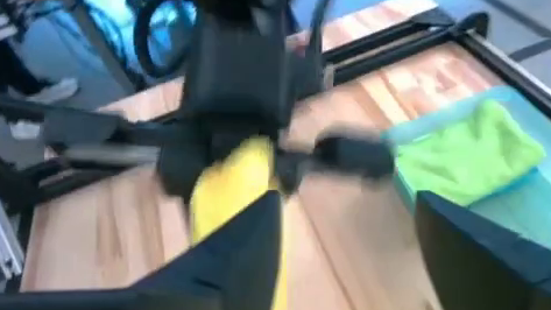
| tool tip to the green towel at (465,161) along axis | 30.4 cm. |
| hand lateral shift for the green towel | Right: 15.3 cm. |
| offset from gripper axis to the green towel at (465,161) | Right: 15.3 cm, down: 11.6 cm. |
